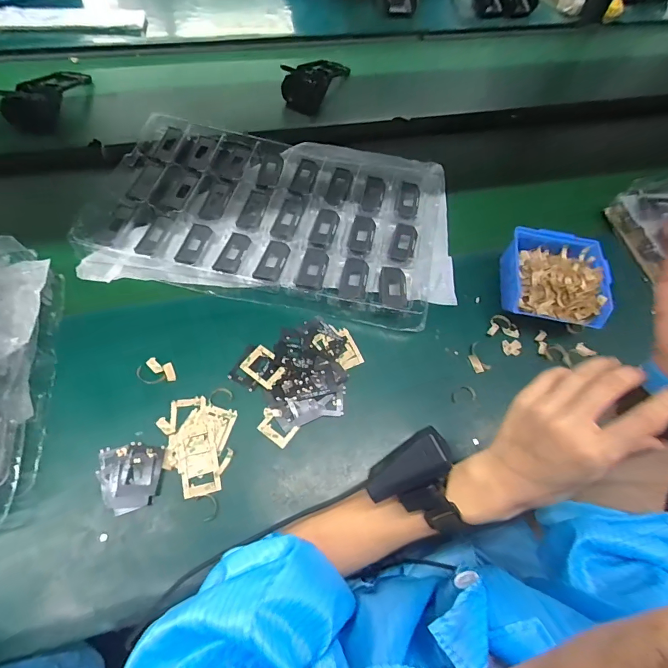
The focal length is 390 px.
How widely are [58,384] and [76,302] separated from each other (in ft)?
0.387

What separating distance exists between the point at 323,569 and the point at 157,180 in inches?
23.54

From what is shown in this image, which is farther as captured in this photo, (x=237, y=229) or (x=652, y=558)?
(x=237, y=229)

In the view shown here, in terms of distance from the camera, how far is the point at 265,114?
0.811 metres

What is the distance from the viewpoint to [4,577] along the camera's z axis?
38.8cm

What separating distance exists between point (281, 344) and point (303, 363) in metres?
0.041

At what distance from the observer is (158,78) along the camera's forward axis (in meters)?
0.811

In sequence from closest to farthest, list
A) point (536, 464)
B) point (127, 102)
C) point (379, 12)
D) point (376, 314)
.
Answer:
point (536, 464) → point (376, 314) → point (127, 102) → point (379, 12)

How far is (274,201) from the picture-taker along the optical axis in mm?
625

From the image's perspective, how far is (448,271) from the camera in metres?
0.584

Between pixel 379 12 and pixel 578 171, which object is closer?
pixel 578 171

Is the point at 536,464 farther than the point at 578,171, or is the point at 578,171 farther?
the point at 578,171

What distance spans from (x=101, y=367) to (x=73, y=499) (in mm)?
151

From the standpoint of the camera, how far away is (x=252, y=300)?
1.777ft

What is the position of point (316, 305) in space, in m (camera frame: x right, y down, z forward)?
(-0.024, -0.039, 0.545)

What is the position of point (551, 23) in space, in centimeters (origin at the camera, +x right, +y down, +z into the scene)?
(64.9, -92.7, 116.5)

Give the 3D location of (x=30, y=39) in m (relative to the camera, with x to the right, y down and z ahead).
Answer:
(-0.659, -0.640, 0.846)

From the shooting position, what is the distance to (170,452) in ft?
1.446

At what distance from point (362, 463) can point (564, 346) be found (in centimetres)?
33.5

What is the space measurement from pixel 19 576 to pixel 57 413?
6.41 inches

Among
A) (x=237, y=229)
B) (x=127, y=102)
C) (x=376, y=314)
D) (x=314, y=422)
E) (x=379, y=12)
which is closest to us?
(x=314, y=422)

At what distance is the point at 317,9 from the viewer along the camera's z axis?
3.665 feet

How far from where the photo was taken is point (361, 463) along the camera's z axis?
0.455 metres
